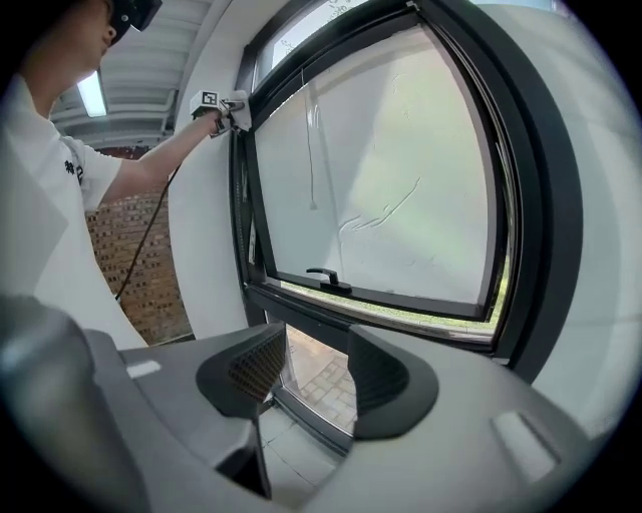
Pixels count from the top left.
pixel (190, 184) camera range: 18.7 inches.
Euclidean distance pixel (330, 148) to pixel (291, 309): 18.3 inches.
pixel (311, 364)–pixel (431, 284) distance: 53.9 inches.
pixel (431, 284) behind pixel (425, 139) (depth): 2.6 inches.
